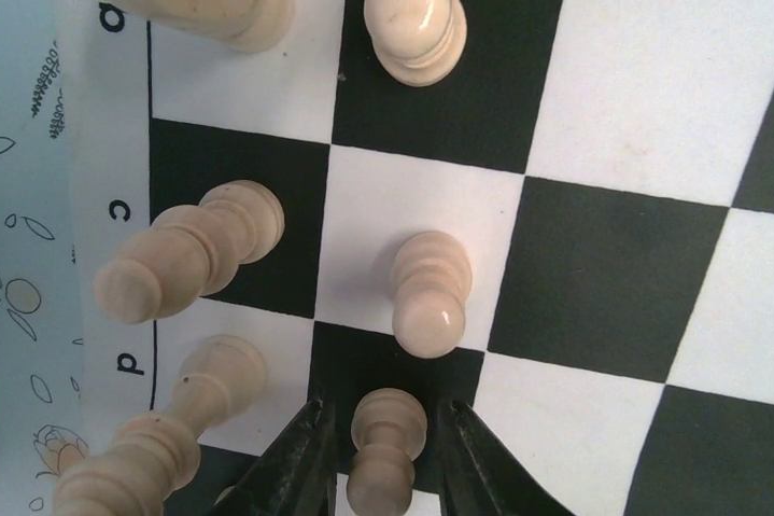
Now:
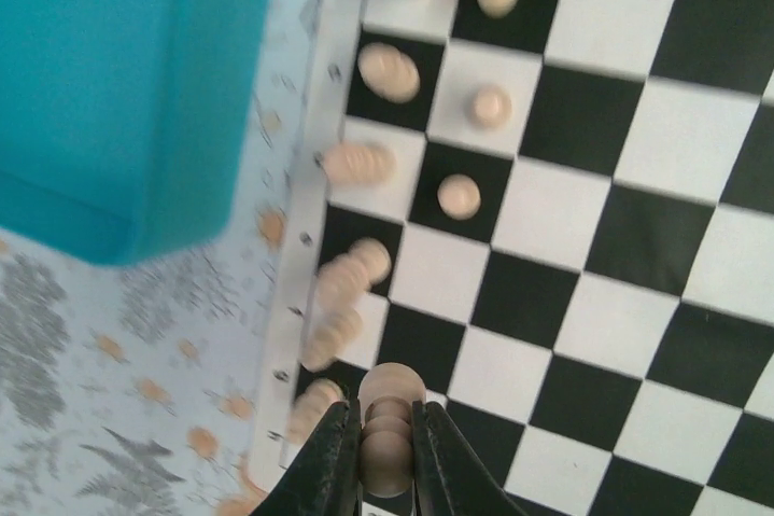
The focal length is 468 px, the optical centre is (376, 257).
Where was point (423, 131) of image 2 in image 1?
[307, 312]
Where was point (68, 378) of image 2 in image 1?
out of view
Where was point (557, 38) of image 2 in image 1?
[549, 133]
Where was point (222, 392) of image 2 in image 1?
out of view
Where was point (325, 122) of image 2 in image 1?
hidden
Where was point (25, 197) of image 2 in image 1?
out of view
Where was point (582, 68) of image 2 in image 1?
[604, 190]
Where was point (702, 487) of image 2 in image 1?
out of view
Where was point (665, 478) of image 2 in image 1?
out of view
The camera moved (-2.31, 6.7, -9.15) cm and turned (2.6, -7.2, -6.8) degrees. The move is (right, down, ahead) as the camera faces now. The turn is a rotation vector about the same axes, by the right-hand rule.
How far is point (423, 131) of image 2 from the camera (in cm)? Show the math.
Match in image 1: (307, 312)
Lens distortion: small
Without the rotation = (307, 312) rotated by (-2.6, 7.2, 6.8) degrees = (359, 328)
Parallax in y = 328 - 131 = 197 px
Pixels from centre = 328 - 257 = 71 px
Depth = (focal length × move down - pixels from centre × move ahead) / parallax = (468 × 6.7 - 71 × (-9.15)) / 197 = (3135.6 - (-649.65)) / 197 = 3785.25 / 197 = 19.2 cm
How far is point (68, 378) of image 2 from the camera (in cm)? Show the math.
Match in image 1: out of view, so can't triangulate
Depth ≈ 28.7 cm
